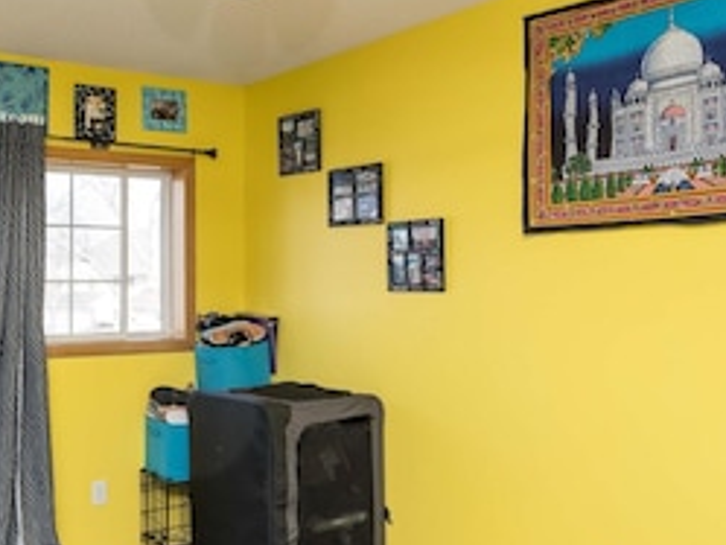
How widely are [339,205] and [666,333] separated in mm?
1630

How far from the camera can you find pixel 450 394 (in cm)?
366

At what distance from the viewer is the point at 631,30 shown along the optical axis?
311 centimetres

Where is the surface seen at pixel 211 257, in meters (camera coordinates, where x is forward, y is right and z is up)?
(4.62, -0.82, 0.08)

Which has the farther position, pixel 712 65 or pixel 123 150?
pixel 123 150

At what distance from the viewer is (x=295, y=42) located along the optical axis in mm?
3982

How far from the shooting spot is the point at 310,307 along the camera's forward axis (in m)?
4.33

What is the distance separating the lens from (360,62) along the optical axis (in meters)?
4.10

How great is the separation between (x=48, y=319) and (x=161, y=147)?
1.04 m

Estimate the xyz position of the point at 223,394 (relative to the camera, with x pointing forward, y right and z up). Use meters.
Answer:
(3.74, -0.61, -0.53)

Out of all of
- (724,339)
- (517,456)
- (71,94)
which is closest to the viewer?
(724,339)

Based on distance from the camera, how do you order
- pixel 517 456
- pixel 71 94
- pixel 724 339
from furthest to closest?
pixel 71 94 → pixel 517 456 → pixel 724 339

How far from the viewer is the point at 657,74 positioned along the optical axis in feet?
9.94

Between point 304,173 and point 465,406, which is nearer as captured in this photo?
point 465,406

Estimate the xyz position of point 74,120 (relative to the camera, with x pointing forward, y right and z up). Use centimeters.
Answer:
(409, -138, 73)

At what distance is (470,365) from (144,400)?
1.69 m

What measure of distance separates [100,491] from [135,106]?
1.91m

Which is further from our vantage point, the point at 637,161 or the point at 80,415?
the point at 80,415

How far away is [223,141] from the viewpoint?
4.69 meters

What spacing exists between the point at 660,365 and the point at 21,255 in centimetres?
252

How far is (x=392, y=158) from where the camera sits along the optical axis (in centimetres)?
392

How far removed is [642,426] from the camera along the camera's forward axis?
10.0 ft

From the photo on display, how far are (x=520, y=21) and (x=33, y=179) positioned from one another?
208cm
